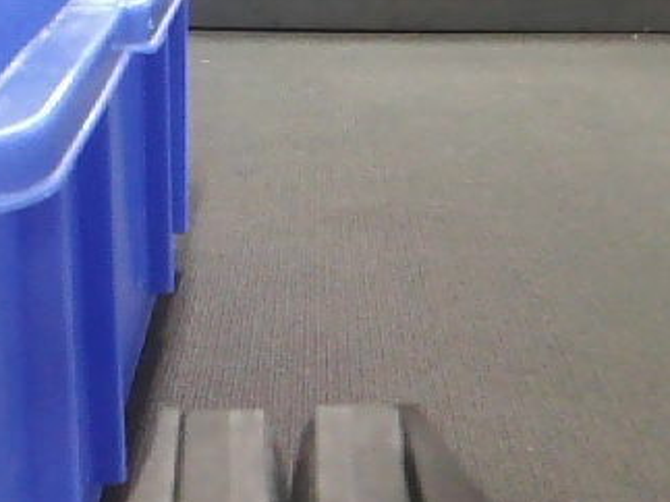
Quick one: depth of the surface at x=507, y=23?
101.8 centimeters
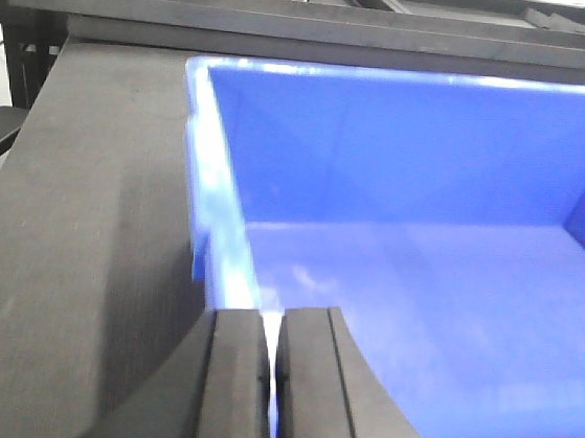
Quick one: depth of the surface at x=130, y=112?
70.2 centimeters
